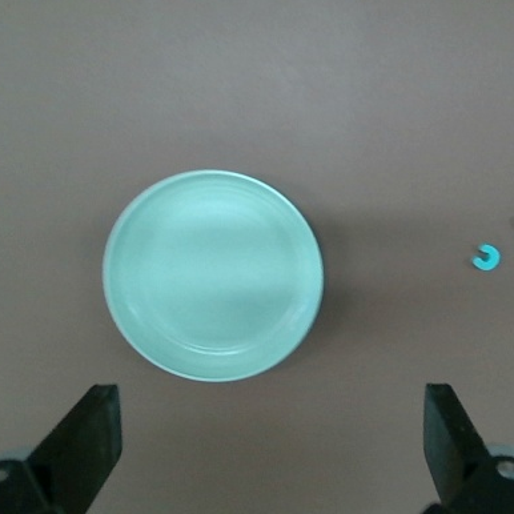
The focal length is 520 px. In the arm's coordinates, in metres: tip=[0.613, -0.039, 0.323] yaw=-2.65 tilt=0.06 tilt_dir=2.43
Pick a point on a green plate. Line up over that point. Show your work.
Green plate: pixel (213, 274)
Spot straight below the gripper: (287, 218)
Offset right in the image ≈ -0.071 m
Offset up in the image ≈ -0.055 m
Image right, in the arm's axes = (cos(yaw), sin(yaw)) = (cos(-2.65), sin(-2.65)) = (-0.882, -0.472)
Image up, in the arm's axes = (-sin(yaw), cos(yaw)) = (0.472, -0.882)
Move = offset right * image right + offset up * image up = -0.071 * (-0.882, -0.472) + (-0.055) * (0.472, -0.882) = (0.037, 0.082) m
Target = tip + move = (0.613, -0.039) + (0.037, 0.082) = (0.650, 0.043) m
Length of the move = sqrt(0.037^2 + 0.082^2) = 0.090 m
Lined up before the move (within 0.02 m)? 0.090 >= 0.02, so no
